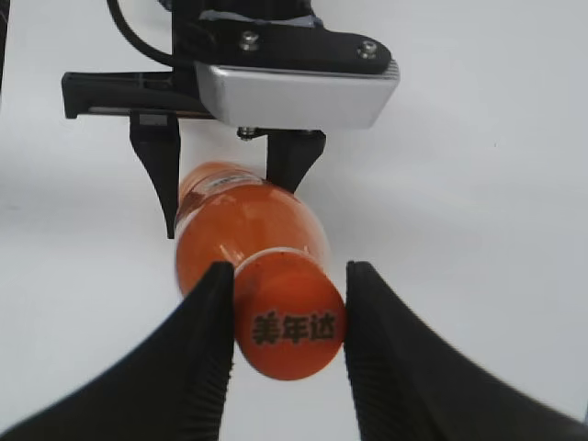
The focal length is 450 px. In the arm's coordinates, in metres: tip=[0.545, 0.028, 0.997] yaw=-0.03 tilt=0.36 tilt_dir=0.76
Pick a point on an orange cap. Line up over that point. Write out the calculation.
Orange cap: pixel (289, 325)
Where the gripper would land: (291, 298)
Error right in the image ≈ -0.004 m
Error up in the image ≈ -0.002 m
Image right, in the arm's axes = (cos(yaw), sin(yaw)) = (cos(-0.03), sin(-0.03)) = (1.000, -0.030)
Image up, in the arm's axes = (-sin(yaw), cos(yaw)) = (0.030, 1.000)
Move = error right × image right + error up × image up = -0.004 × (1.000, -0.030) + (-0.002) × (0.030, 1.000) = (-0.004, -0.002) m
New position = tip + move = (0.545, 0.028) + (-0.004, -0.002) = (0.541, 0.026) m
Length of the move = √((-0.004)² + (-0.002)²) = 0.004 m
Already lined up (within 0.02 m)? 0.004 < 0.02, so yes
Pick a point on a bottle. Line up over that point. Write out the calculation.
Bottle: pixel (241, 225)
Where the gripper would land: (291, 298)
Error right in the image ≈ -0.007 m
Error up in the image ≈ 0.012 m
Image right, in the arm's axes = (cos(yaw), sin(yaw)) = (cos(-0.03), sin(-0.03)) = (1.000, -0.030)
Image up, in the arm's axes = (-sin(yaw), cos(yaw)) = (0.030, 1.000)
Move = error right × image right + error up × image up = -0.007 × (1.000, -0.030) + 0.012 × (0.030, 1.000) = (-0.007, 0.012) m
New position = tip + move = (0.545, 0.028) + (-0.007, 0.012) = (0.538, 0.040) m
Length of the move = √((-0.007)² + 0.012²) = 0.014 m
Already lined up (within 0.02 m)? 0.014 < 0.02, so yes
